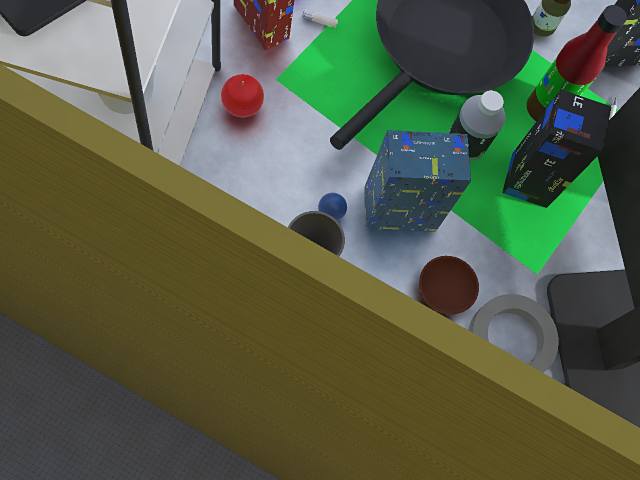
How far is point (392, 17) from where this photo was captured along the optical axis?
48.69 inches

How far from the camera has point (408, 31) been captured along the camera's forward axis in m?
1.231

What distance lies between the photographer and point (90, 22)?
0.817 m

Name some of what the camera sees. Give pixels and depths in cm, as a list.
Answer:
- box (557, 148): 101.2 cm
- ball (333, 205): 108.0 cm

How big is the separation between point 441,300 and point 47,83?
1.869 feet

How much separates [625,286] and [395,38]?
0.492 m

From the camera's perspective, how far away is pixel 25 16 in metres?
0.802

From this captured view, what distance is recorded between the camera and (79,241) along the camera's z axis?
28.93 inches

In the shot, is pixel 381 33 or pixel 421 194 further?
pixel 381 33

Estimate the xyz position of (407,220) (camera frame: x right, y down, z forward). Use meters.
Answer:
(0.117, -0.026, 1.086)

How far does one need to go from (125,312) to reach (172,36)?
0.345 metres

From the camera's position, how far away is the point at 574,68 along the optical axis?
1.074 m

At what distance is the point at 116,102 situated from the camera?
922 millimetres

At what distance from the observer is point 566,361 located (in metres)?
1.072

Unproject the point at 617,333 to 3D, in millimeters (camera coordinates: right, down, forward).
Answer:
(381, 120, 1035)

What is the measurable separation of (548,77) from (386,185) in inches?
12.87

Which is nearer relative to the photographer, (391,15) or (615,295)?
(615,295)
